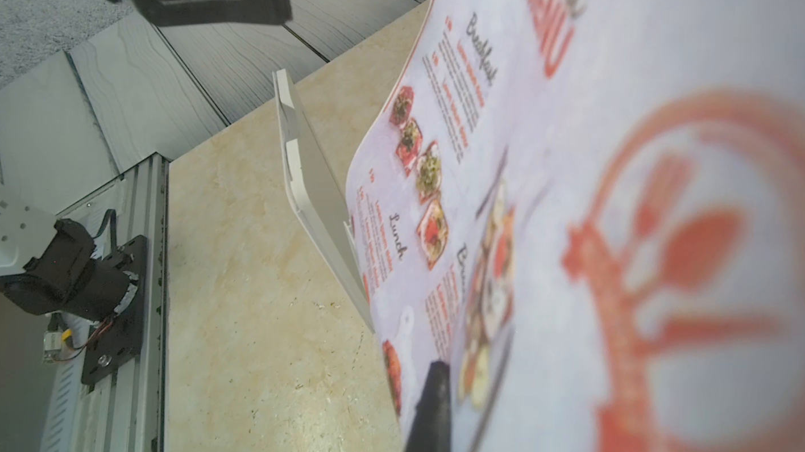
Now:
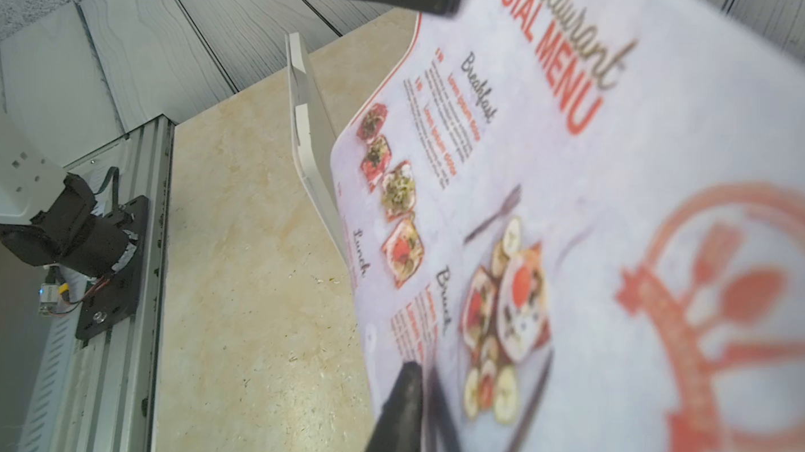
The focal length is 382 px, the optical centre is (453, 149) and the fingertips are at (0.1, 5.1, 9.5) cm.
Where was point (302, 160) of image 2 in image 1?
[294, 193]
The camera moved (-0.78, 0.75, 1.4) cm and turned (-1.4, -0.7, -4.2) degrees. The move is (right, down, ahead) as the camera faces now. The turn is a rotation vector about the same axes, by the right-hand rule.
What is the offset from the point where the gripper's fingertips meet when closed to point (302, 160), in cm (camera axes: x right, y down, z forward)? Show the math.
In image 1: (294, 193)
Lens distortion: small, but non-square pixels can throw off triangulation
Estimated depth ~ 23.9 cm
Right of the camera = (x - centre x) * depth / focal length = (302 - 453) * 23.9 / 382 = -9.4 cm
Down from the camera = (y - centre y) * depth / focal length = (160 - 149) * 23.9 / 382 = 0.7 cm
Offset = (right, down, depth) - fingertips = (-9.4, 0.7, 23.9) - (0.1, 5.1, 9.5) = (-9.5, -4.4, 14.4) cm
If I closed now, would that point be between the fingertips? no
